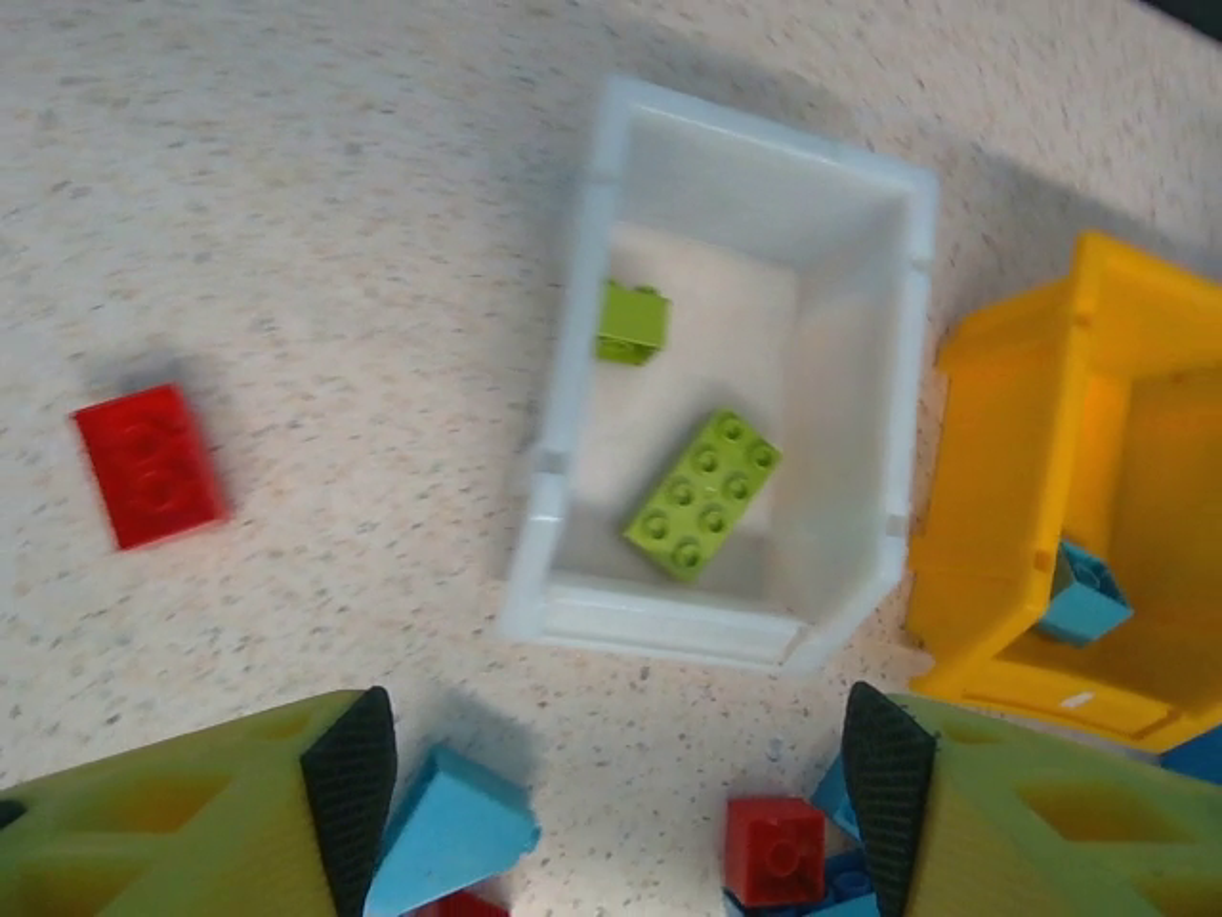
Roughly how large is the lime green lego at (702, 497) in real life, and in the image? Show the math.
Real span ≈ 6.4 cm
Edge pixels: (655, 560), (755, 429)
Span in pixels = √((755 - 655)² + (560 - 429)²) = 165 px
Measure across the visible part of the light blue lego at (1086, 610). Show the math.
Real span ≈ 3.9 cm
Edge pixels: (1078, 644), (1100, 561)
Span in pixels = √((1100 - 1078)² + (644 - 561)²) = 86 px
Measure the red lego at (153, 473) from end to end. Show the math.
Real span ≈ 4.7 cm
Edge pixels: (127, 396), (174, 533)
Span in pixels = √((174 - 127)² + (533 - 396)²) = 145 px
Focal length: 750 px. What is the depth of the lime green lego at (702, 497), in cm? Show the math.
Distance from the camera = focal length · real span / span in pixels = 750 · 6.4 / 165 = 29.1 cm
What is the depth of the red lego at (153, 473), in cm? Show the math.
Distance from the camera = focal length · real span / span in pixels = 750 · 4.7 / 145 = 24.3 cm
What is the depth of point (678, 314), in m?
0.310
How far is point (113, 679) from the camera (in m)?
0.248
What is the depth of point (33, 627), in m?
0.244
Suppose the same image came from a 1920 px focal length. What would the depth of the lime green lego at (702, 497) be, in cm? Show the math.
Distance from the camera = focal length · real span / span in pixels = 1920 · 6.4 / 165 = 74.5 cm
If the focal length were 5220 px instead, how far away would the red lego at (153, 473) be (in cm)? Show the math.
Distance from the camera = focal length · real span / span in pixels = 5220 · 4.7 / 145 = 169.2 cm
